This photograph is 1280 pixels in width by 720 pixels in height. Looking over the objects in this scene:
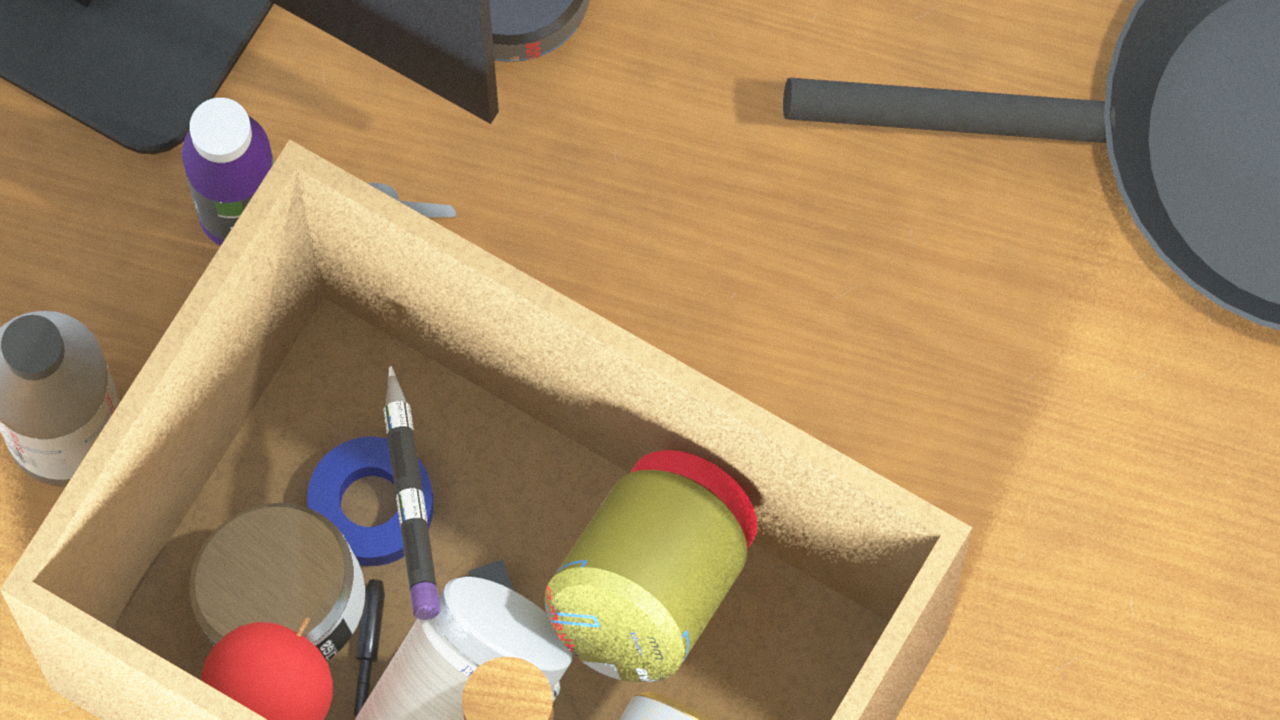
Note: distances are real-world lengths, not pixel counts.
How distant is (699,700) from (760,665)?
0.036 metres

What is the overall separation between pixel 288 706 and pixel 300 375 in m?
0.230

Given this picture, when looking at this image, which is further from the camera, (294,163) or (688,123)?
(688,123)

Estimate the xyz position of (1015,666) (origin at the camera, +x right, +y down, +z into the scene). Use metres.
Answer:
(0.193, 0.157, 2.682)

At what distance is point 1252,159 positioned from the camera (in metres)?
2.754

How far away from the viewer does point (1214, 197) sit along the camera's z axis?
9.015 feet

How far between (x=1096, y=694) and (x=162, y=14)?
609 mm

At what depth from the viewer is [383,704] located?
2560mm

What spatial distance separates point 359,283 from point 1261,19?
506 mm

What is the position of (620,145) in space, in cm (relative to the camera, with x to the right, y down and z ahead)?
(-1.0, -11.3, 276.1)

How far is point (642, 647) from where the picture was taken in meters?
2.533

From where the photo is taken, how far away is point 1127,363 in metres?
2.727

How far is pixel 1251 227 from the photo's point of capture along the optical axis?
9.000 ft

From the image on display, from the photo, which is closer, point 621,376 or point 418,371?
point 621,376

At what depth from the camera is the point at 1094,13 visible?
2781 millimetres

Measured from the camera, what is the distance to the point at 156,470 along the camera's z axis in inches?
101.88

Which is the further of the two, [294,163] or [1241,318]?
[1241,318]
